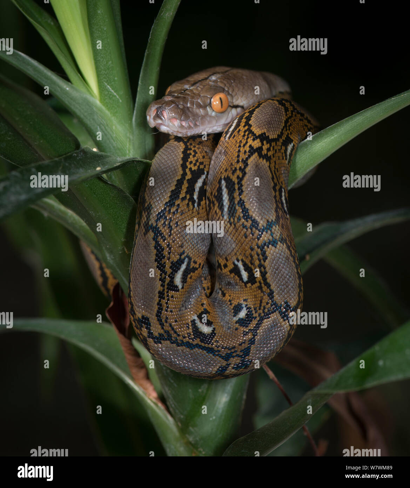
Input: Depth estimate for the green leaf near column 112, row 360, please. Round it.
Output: 28 centimetres
